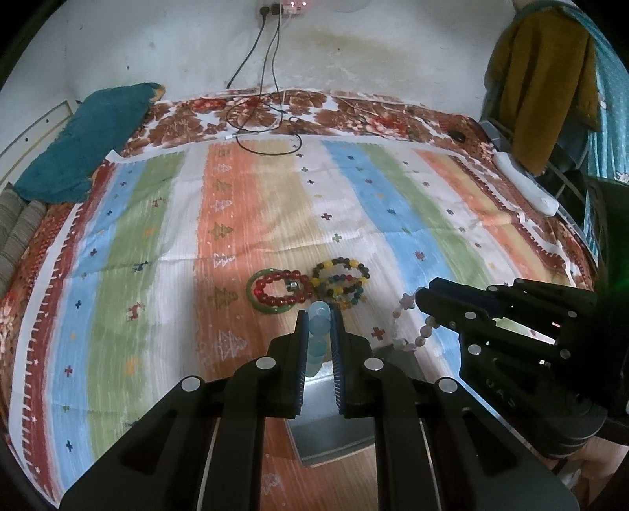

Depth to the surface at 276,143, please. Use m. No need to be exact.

0.60 meters, roughly.

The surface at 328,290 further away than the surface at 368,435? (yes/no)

yes

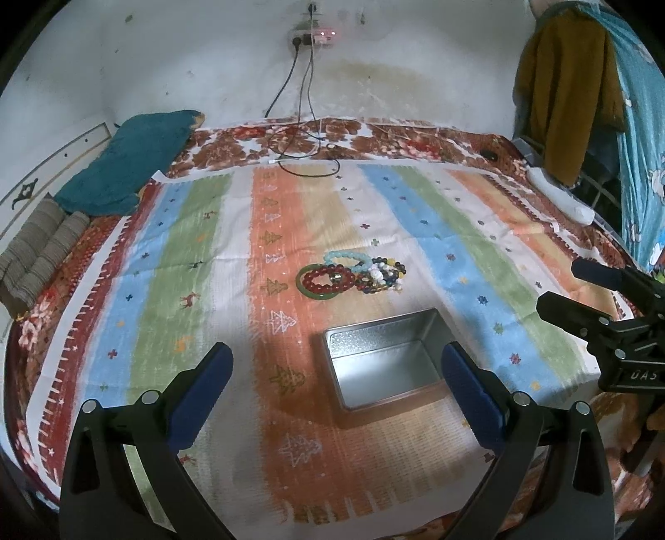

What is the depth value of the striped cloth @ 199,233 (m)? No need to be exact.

That's 0.46 meters.

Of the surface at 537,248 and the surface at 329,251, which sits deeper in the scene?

The surface at 537,248 is the more distant one.

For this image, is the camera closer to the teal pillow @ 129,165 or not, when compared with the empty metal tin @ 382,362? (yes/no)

no

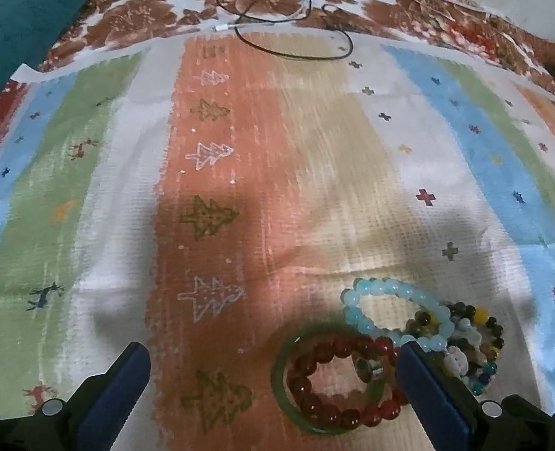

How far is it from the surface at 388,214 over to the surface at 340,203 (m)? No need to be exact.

0.04 meters

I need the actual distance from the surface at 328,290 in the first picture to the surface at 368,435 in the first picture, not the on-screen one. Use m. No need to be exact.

About 0.20 meters apart.

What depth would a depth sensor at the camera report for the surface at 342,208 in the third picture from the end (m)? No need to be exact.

Close to 0.46 meters.

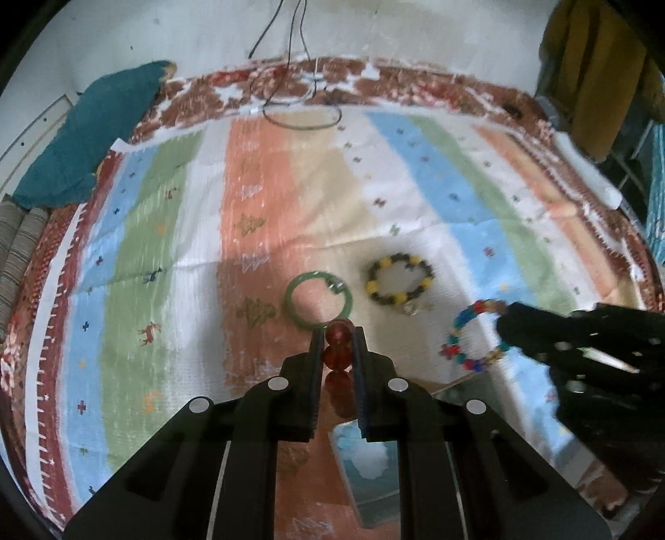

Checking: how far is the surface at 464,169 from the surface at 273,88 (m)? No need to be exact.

That's roughly 0.55 meters.

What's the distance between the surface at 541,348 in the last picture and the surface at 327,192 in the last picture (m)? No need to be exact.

About 0.34 meters.

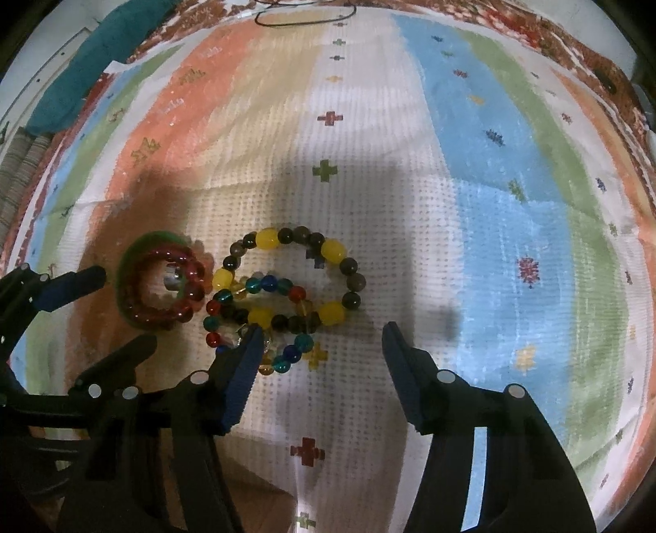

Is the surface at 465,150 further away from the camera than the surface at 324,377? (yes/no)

yes

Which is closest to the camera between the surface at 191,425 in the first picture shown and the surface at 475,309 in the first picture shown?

the surface at 191,425 in the first picture shown

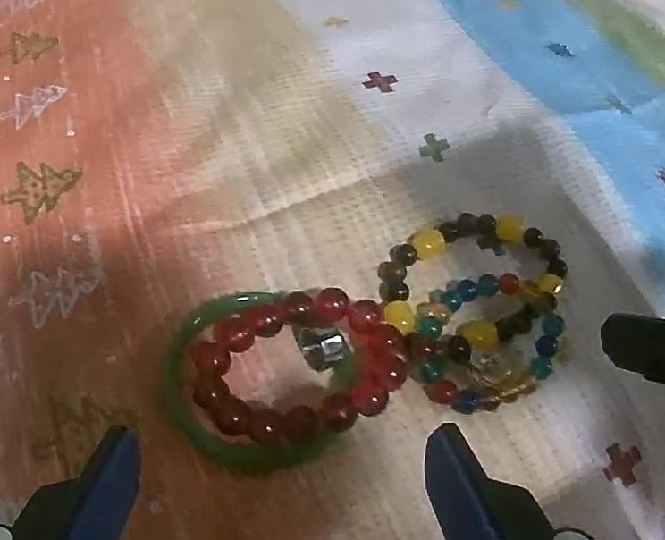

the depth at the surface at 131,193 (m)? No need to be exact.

It's 0.24 meters away.

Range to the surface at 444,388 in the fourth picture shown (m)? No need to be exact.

I'd estimate 0.23 meters.

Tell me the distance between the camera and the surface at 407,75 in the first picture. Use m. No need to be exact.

Maybe 0.81 meters.

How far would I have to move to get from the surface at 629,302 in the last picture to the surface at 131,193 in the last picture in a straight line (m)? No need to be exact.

Close to 0.24 meters.

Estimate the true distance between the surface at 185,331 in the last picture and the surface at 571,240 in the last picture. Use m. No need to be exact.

Around 0.18 meters.

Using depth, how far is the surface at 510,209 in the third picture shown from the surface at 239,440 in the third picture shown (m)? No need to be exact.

About 0.33 meters, straight-line.

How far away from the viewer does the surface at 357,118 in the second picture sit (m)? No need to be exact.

Roughly 0.96 meters.

